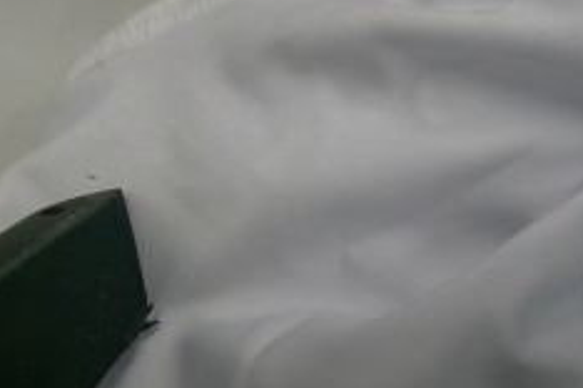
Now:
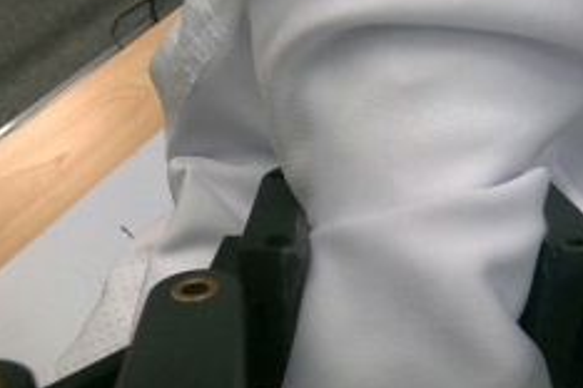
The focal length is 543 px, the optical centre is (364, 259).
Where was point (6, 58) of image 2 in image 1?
out of view
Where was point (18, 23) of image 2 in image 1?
out of view
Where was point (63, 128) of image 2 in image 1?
out of view
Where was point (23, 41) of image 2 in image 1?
out of view
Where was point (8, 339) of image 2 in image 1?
out of view
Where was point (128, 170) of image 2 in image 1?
out of view
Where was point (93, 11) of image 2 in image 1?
out of view
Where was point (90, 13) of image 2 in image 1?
out of view
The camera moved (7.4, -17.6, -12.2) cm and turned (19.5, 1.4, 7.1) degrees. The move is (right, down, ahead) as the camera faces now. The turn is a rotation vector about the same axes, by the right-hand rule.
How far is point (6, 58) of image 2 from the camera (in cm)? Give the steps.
Same point in image 1: out of view, so can't triangulate
Depth by eye ≈ 133.3 cm
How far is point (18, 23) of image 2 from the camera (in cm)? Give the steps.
Same point in image 1: out of view, so can't triangulate
Depth by eye ≈ 139.1 cm
